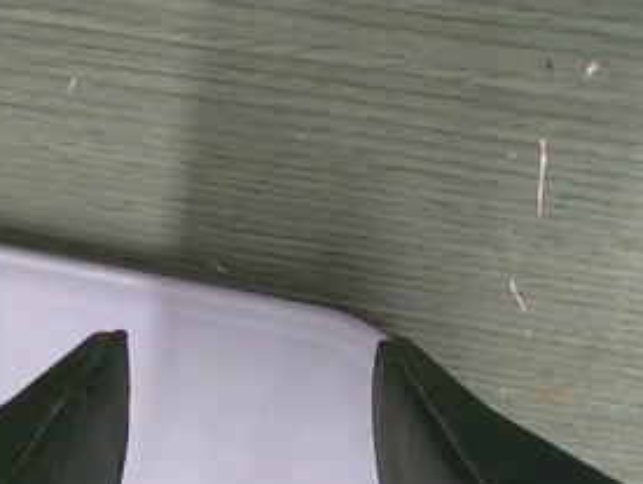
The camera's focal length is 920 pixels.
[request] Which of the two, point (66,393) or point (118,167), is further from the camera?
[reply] Ranking point (66,393) and point (118,167) by depth, the farther comes out as point (118,167).
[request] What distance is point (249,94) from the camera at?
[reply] The estimated depth of point (249,94) from the camera is 202 millimetres.
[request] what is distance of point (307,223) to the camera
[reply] As far as I can tell, point (307,223) is 206 millimetres from the camera.
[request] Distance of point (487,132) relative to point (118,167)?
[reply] Point (118,167) and point (487,132) sit about 82 millimetres from each other.
